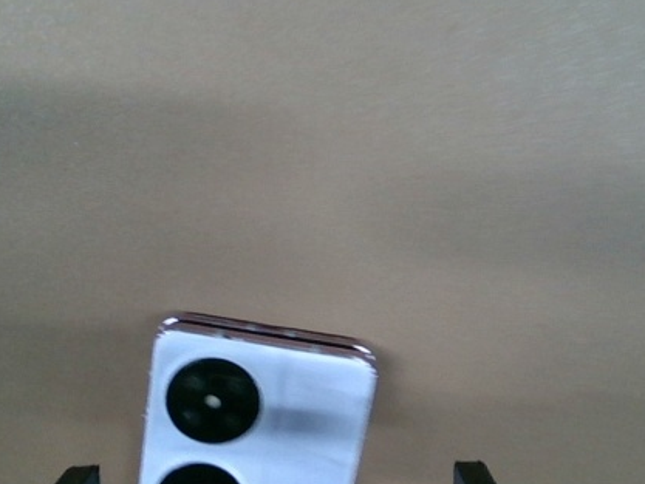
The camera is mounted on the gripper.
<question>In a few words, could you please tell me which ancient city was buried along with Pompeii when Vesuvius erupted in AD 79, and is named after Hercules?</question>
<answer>Herculaneum</answer>
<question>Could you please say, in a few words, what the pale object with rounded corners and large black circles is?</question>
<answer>A phone</answer>
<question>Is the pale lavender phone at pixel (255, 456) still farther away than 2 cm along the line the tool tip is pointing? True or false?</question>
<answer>true</answer>
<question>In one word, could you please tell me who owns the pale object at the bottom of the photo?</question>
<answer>Unknown</answer>
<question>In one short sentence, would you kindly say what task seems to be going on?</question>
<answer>A gripper seems to be approaching a phone, perhaps to pick it up.</answer>
